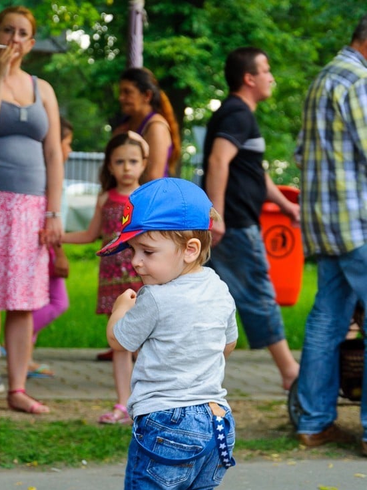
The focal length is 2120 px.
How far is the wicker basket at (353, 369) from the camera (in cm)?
1181.8
